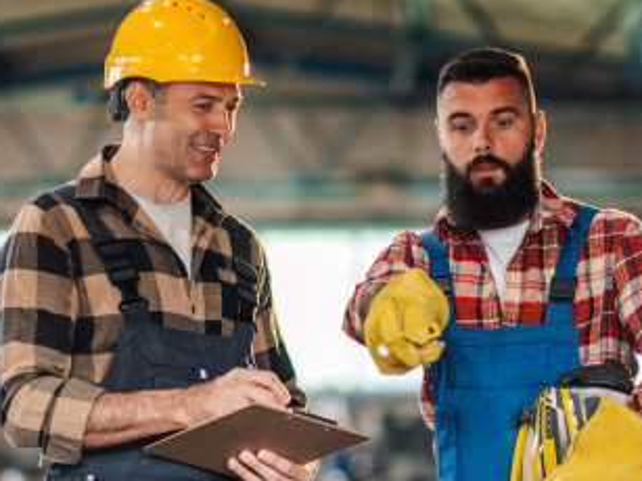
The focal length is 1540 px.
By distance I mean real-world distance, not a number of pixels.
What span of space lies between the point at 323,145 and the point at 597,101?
12.2ft

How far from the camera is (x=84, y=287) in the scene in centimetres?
315

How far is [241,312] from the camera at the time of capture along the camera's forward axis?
3.37 m

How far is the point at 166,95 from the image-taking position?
11.2 feet

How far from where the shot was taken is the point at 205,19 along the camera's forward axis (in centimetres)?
348

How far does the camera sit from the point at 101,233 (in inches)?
126

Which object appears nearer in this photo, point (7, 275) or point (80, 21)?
point (7, 275)

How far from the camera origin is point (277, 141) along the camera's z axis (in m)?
18.7

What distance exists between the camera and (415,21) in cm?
1613

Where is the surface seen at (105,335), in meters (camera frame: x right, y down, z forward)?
(-0.44, 0.19, 3.12)

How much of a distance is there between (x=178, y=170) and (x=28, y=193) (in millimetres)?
15875

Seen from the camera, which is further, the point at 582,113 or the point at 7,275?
the point at 582,113

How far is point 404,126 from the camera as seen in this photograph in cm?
1898

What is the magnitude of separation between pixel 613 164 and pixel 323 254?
3.66 meters

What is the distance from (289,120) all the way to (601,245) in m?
15.8

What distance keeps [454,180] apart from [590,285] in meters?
0.39

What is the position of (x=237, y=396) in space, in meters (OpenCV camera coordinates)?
(-0.16, 0.29, 2.91)

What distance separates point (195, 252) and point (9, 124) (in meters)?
16.6

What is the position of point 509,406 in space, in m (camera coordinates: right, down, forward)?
(0.40, 0.35, 3.30)

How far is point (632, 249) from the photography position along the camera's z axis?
3.35m
